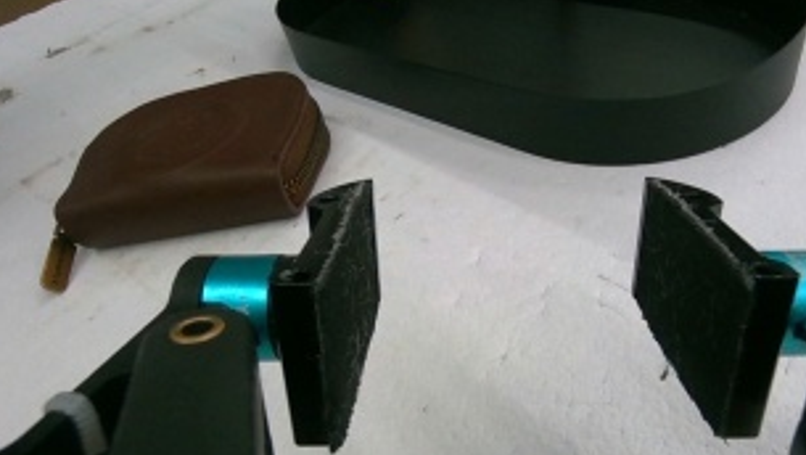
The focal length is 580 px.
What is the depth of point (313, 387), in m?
0.08
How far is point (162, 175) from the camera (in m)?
0.23
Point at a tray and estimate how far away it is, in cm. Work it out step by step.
Pixel: (603, 51)
Edges: (294, 51), (799, 51)
Span in pixels = 799 - 294 = 505 px
Physical span: about 24.4 cm
Depth = focal length * physical span / span in pixels = 580 * 24.4 / 505 = 28.0 cm
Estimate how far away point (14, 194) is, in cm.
29.7
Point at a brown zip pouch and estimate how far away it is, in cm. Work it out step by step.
Pixel: (207, 160)
Edges: (57, 211), (324, 126)
Span in pixels = sqrt((324 - 57)^2 + (211 - 126)^2) = 280 px
Physical span: about 11.4 cm
Depth = focal length * physical span / span in pixels = 580 * 11.4 / 280 = 23.6 cm
